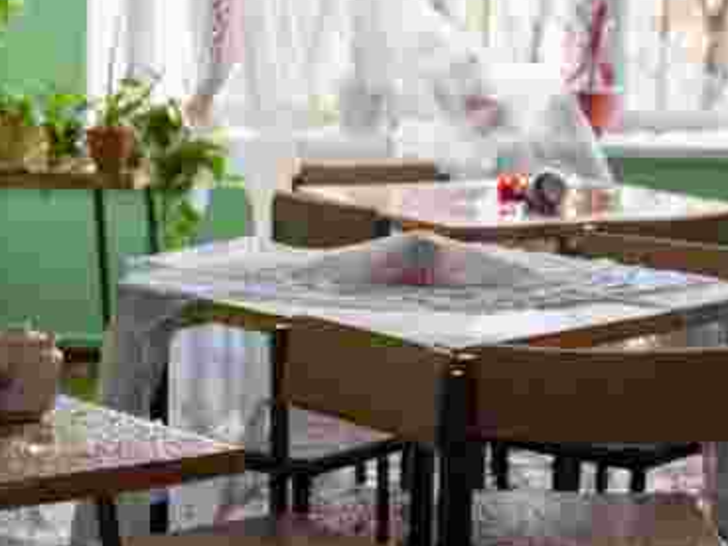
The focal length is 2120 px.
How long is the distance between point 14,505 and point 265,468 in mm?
1259

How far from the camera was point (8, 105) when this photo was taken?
227 inches

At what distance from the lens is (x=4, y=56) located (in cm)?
673

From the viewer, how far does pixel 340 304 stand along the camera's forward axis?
3.61 meters

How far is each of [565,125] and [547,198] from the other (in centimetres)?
75

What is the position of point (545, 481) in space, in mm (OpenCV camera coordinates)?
(439, 511, 5275)

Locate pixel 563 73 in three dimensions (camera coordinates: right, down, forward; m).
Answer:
(0.60, -0.61, 6.60)

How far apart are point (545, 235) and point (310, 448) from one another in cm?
110

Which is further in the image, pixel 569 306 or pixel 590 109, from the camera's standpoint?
pixel 590 109

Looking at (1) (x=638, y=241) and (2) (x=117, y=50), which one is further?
(2) (x=117, y=50)

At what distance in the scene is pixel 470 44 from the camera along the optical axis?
18.1ft

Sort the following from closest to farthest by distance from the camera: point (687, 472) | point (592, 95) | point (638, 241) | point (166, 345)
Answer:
point (166, 345), point (638, 241), point (687, 472), point (592, 95)

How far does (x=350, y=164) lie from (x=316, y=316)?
2.20 m

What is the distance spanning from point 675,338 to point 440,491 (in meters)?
1.74

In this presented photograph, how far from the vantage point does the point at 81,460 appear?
2388 millimetres

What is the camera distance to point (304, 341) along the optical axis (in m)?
3.16

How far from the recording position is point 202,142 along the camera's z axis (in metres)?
5.64

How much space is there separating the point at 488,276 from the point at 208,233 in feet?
9.63

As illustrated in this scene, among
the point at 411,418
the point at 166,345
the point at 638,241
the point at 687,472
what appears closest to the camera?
the point at 411,418

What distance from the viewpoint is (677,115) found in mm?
6740

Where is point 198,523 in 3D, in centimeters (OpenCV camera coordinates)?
(-30, 45, 381)

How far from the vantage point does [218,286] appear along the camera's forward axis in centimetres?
364

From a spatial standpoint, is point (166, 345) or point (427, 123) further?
point (427, 123)
